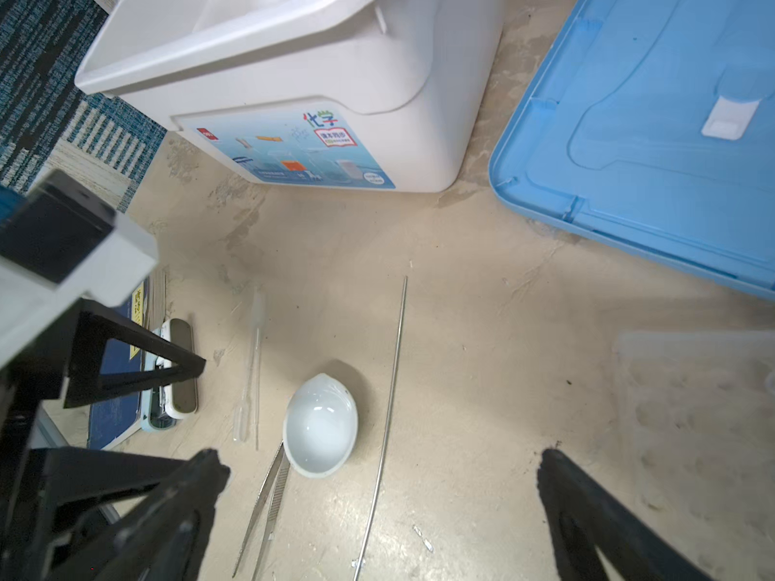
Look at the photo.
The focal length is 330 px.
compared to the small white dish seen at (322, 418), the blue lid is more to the right in this shot.
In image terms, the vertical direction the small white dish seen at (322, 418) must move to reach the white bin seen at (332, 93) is up.
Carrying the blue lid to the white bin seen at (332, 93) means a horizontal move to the left in the frame.
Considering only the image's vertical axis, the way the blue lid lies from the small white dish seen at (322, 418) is up.
